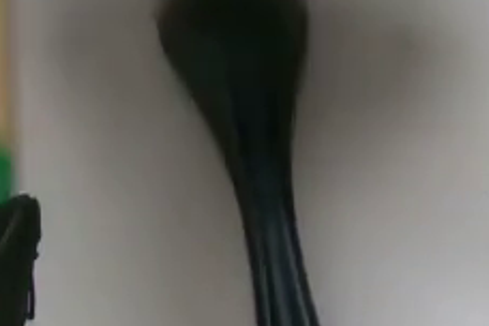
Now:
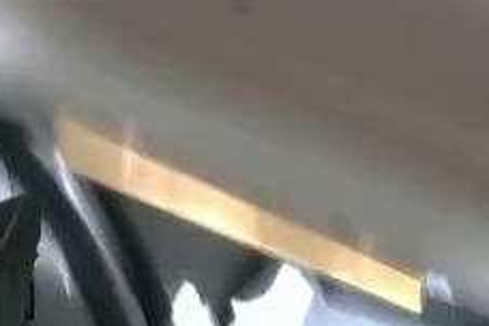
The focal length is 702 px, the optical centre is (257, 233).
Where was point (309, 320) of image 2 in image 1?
out of view
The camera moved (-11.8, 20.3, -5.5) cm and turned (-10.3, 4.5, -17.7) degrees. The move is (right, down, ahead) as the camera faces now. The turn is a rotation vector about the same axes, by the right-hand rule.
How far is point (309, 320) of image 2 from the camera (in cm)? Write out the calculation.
Same point in image 1: out of view, so can't triangulate
Depth by eye ≈ 71.7 cm
